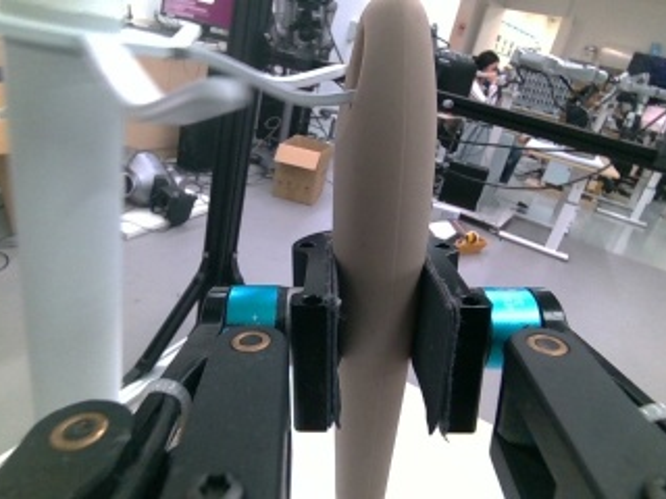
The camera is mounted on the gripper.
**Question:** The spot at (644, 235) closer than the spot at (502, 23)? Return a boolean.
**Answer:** True

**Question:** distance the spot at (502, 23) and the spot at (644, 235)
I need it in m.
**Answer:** 2.73 metres

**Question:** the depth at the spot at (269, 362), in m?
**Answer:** 0.07 metres

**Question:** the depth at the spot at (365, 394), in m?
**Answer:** 0.10 metres

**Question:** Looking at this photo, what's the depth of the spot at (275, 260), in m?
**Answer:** 2.23 metres

